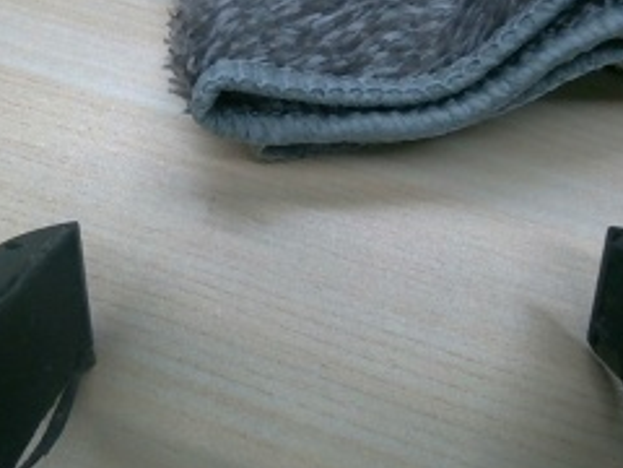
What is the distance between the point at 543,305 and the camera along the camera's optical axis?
0.106 metres

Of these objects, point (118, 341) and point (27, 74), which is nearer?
point (118, 341)

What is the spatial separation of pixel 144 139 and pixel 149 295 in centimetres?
3.5

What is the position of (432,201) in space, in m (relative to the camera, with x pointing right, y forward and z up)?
(0.024, 0.115, 0.007)

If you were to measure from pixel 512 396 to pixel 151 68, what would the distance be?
101mm

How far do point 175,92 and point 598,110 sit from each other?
0.311ft

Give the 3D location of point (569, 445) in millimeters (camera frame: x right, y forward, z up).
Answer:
(43, 96, -35)

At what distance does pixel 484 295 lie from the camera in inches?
4.20

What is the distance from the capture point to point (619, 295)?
0.083 meters

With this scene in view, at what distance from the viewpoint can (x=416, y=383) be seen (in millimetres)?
99

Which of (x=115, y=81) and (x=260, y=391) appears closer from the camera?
(x=260, y=391)

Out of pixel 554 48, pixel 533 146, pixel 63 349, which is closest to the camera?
pixel 63 349

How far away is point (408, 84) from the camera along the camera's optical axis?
0.103 metres

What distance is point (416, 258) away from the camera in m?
0.109

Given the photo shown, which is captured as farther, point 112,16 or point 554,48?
point 112,16

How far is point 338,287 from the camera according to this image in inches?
4.17

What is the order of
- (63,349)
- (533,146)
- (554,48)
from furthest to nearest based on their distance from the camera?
(533,146) → (554,48) → (63,349)

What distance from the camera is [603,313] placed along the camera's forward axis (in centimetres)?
8.8

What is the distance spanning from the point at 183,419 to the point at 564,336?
0.069 meters

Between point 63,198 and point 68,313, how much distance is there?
4.1 cm

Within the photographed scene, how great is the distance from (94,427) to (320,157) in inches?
2.60

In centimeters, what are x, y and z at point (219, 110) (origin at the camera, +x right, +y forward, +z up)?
(-1.7, 10.0, 2.2)

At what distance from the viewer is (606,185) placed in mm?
119
